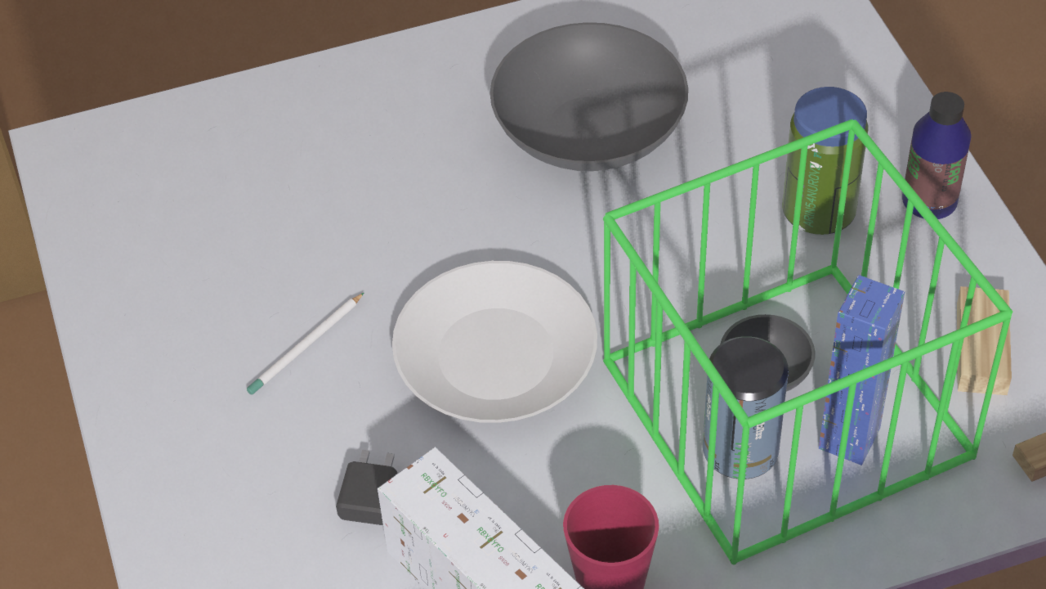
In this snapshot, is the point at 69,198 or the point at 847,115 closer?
the point at 847,115

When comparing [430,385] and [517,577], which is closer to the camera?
[517,577]

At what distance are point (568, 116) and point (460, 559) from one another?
1.917 feet

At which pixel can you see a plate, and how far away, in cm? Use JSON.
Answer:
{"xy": [494, 341], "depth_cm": 182.0}

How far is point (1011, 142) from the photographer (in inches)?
122.19

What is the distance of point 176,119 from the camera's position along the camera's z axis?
2017mm

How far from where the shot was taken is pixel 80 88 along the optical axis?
3.245 meters

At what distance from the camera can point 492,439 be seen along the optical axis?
1.756 m

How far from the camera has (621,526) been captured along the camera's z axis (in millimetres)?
1636

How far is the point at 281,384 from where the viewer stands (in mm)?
1802

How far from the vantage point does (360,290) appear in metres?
1.868

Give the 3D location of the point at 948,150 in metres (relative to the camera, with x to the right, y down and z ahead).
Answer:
(0.388, -0.131, 1.830)

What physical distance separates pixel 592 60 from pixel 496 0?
135.3 centimetres

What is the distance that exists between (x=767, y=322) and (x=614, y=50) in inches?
14.57

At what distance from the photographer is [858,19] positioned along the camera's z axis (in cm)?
207.7

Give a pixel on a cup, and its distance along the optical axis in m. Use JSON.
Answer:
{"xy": [610, 537], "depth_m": 1.648}

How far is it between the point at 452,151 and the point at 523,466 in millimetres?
383

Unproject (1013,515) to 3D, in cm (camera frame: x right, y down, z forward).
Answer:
(41.4, 18.6, 168.9)
